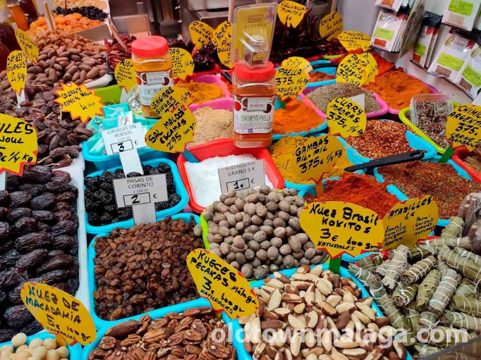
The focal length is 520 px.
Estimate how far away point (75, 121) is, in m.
1.301
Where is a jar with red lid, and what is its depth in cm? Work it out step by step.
Location: (253, 104)
Opposite edges: (252, 146), (254, 68)
Size in the image = √((254 - 252)² + (146 - 68)²) = 78 px
True size ≈ 17.2 cm
Distance from the camera = focal length × true size / size in the image = 520 × 17.2 / 78 = 114.7 cm
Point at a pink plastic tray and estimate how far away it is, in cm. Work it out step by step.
Location: (324, 116)
Opposite edges: (300, 95), (387, 108)
Size in the image = √((387 - 300)² + (108 - 95)²) = 88 px
True size ≈ 23.9 cm
Distance from the camera = focal length × true size / size in the image = 520 × 23.9 / 88 = 141.2 cm
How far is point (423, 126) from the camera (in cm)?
131.6
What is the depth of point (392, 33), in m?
1.509
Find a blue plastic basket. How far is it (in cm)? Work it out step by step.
Location: (94, 284)
Opposite edges: (90, 311), (199, 221)
Size in the image = √((199 - 90)² + (311 - 221)²) = 141 px
True size ≈ 25.1 cm
Distance from the camera = focal length × true size / size in the image = 520 × 25.1 / 141 = 92.6 cm
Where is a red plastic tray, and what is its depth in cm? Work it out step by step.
Location: (226, 151)
Opposite edges: (177, 166), (273, 161)
Size in the image = √((273 - 177)² + (166 - 161)²) = 96 px
True size ≈ 23.0 cm
Distance from the camera = focal length × true size / size in the image = 520 × 23.0 / 96 = 124.6 cm
